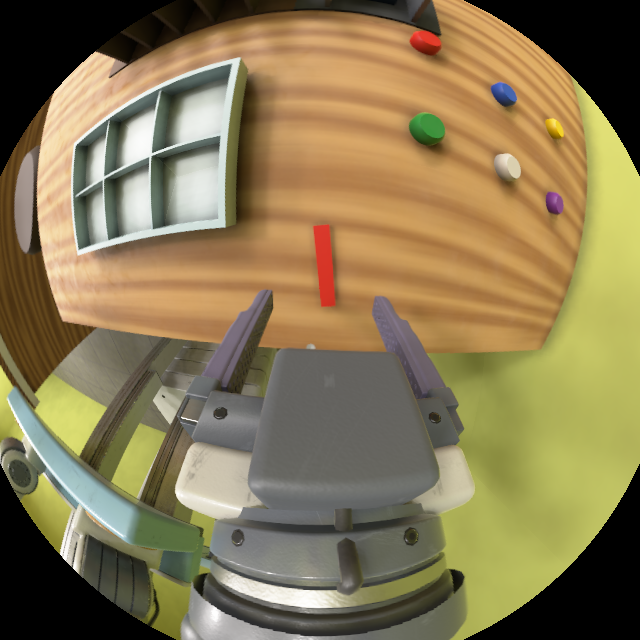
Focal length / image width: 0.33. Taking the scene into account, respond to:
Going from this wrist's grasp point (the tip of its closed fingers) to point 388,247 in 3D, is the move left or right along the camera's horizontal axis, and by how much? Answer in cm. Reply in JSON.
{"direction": "right", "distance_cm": 7.0}

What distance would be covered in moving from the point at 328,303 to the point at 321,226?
85mm

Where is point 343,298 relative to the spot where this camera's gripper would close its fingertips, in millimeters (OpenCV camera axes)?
(24, -10, 69)

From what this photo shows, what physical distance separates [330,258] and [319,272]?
19mm

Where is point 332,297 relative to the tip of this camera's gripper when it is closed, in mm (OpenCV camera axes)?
(11, -10, 65)

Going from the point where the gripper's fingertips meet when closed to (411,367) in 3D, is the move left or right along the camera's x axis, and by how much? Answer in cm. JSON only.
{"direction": "right", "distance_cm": 4.1}

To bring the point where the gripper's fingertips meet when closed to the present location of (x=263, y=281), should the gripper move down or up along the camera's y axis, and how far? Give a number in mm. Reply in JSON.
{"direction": "up", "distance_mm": 28}

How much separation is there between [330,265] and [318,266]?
1.2 cm

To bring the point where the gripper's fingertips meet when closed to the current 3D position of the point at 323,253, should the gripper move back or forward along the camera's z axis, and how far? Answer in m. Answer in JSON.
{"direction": "forward", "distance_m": 0.039}

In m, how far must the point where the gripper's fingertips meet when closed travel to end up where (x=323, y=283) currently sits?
0.061

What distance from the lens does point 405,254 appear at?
8.26 inches

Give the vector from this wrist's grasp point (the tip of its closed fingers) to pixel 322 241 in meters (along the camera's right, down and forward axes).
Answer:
(0.000, -0.064, 0.033)

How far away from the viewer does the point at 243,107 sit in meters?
0.125

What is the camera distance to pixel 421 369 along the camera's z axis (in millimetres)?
91

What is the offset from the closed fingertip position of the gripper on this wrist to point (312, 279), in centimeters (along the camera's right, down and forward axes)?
(-1.1, -2.9, 5.8)

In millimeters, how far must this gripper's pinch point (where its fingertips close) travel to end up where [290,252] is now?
78

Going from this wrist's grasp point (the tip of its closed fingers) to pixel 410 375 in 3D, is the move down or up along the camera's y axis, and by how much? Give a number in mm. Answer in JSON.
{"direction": "down", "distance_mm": 41}

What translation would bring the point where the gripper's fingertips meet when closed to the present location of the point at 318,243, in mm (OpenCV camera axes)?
(-4, -62, 34)

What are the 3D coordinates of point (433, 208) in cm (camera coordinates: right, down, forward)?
(12.1, -11.9, 18.2)

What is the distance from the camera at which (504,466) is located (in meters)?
0.308
